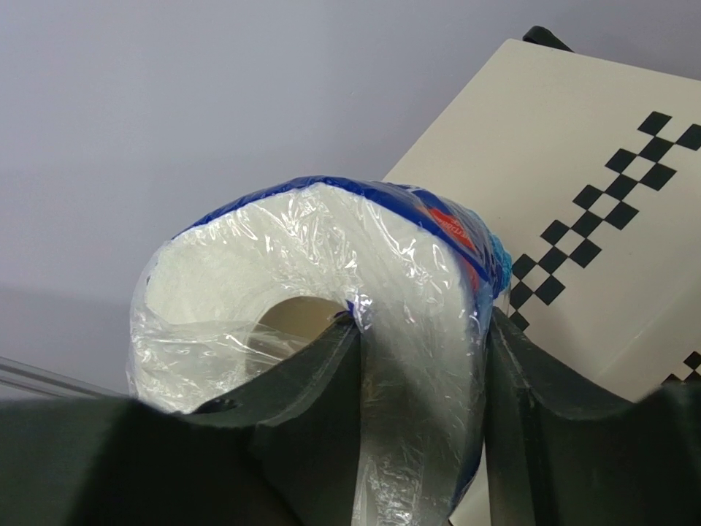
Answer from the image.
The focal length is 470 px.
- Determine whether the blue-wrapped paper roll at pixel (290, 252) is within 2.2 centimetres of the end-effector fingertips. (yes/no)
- no
